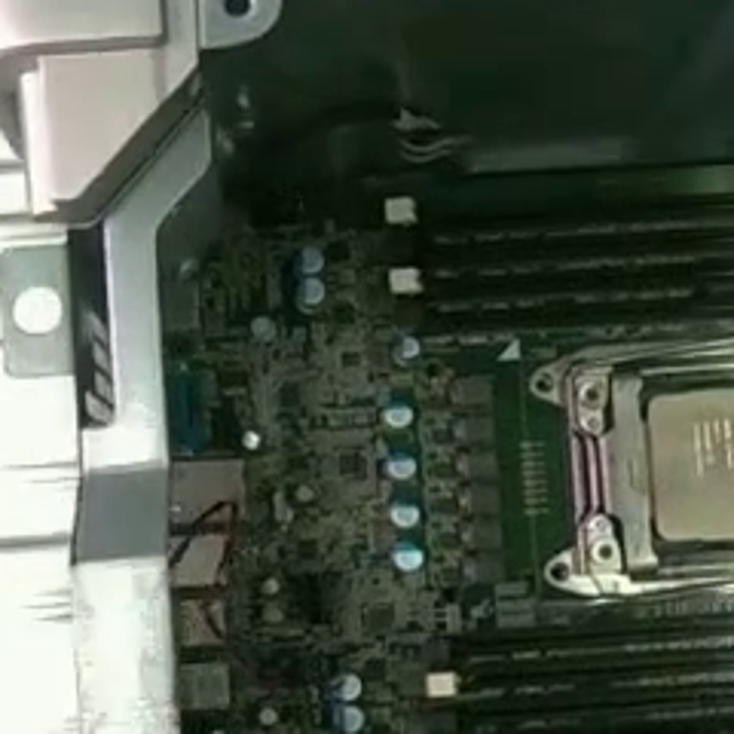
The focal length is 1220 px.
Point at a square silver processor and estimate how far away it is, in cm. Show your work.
Location: (720, 463)
Endpoints: (714, 389), (725, 542)
Size in the image = √((725 − 714)² + (542 − 389)²) = 153 px
True size ≈ 4.5 cm
Depth = focal length × true size / size in the image = 1220 × 4.5 / 153 = 35.9 cm
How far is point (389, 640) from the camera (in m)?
0.356
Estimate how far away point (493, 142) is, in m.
0.344
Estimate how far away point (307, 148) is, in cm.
32.9
